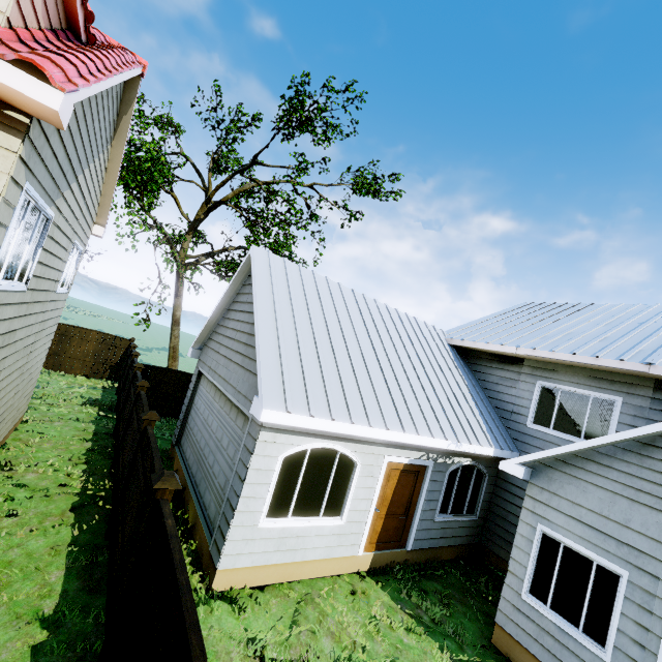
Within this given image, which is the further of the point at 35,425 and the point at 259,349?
the point at 35,425

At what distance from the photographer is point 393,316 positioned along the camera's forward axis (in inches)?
426

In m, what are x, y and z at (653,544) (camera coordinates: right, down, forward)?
(4.96, 3.29, 5.09)

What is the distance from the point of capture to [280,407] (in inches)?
218

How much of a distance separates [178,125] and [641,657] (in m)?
31.5

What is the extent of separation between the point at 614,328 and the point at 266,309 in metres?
10.5

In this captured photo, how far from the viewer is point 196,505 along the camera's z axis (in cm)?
738

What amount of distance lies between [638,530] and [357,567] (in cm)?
523

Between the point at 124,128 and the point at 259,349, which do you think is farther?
the point at 124,128

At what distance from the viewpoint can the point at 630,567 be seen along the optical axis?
205 inches

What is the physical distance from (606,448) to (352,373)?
4794mm

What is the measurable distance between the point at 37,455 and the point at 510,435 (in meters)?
12.9

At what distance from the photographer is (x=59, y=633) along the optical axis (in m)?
4.34

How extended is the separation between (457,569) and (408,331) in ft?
21.9

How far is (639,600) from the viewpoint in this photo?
5.04 metres

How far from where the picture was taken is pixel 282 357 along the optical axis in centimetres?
630

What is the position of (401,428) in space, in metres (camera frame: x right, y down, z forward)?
(1.52, 2.10, 7.12)

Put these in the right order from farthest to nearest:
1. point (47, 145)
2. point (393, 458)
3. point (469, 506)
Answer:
point (469, 506), point (393, 458), point (47, 145)

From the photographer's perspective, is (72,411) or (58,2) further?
(72,411)

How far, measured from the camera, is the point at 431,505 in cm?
853

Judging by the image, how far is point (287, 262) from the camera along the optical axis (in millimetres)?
8852

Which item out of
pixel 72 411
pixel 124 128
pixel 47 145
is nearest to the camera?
pixel 47 145

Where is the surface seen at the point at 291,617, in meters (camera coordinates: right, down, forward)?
(-0.69, 4.99, 5.77)
